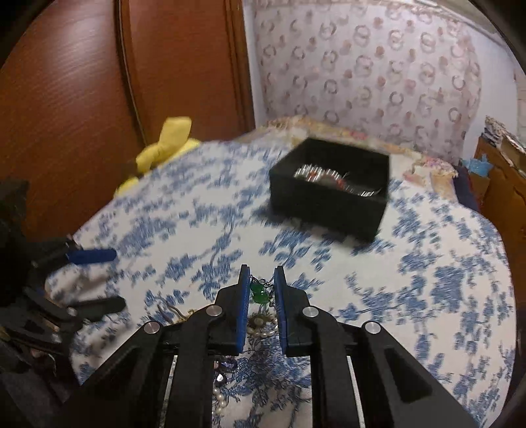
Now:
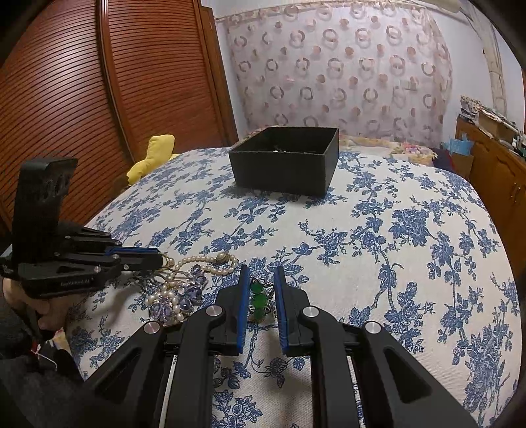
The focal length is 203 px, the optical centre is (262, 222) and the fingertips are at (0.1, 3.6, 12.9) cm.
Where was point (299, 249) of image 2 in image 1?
[345, 312]
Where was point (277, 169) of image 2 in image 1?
[327, 204]
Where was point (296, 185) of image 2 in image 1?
[345, 224]
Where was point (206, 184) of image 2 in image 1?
[233, 197]
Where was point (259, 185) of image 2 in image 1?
[299, 215]
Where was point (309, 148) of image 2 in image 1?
[357, 177]
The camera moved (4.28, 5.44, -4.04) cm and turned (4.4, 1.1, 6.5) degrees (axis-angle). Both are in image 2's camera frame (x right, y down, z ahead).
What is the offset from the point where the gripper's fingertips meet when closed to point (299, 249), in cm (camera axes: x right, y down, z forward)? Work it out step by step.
Same point in image 1: (345, 312)
Lens distortion: too large to triangulate
Depth ≈ 18.5 cm
Right of the camera = (x - centre x) · depth / focal length = (299 - 262) · 18.5 / 203 = 3.4 cm
Down from the camera = (y - centre y) · depth / focal length = (249 - 222) · 18.5 / 203 = 2.5 cm
Offset = (right, down, depth) - fingertips = (3.4, 2.5, 18.5) - (0.1, 3.6, 12.9) = (3.3, -1.1, 5.6) cm
Between the fingers? no
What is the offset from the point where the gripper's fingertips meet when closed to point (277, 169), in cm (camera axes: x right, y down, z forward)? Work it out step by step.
Same point in image 1: (327, 204)
Lens distortion: small
Without the rotation = (327, 204) rotated by (-4.4, -1.1, -6.5) degrees = (321, 213)
Parallax in x = 321 - 277 = 44 px
Pixels from centre = 321 - 262 = 59 px
Depth = (focal length · move right - pixels from centre · move ahead) / parallax = (203 · 4.28 - 59 · (-4.04)) / 44 = (868.84 - (-238.36)) / 44 = 1107.2 / 44 = 25.2 cm
Right of the camera = (x - centre x) · depth / focal length = (277 - 262) · 25.2 / 203 = 1.9 cm
Down from the camera = (y - centre y) · depth / focal length = (169 - 222) · 25.2 / 203 = -6.6 cm
Offset = (right, down, depth) - fingertips = (1.9, -6.6, 25.2) - (0.1, 3.6, 12.9) = (1.8, -10.2, 12.3) cm
Between the fingers? no
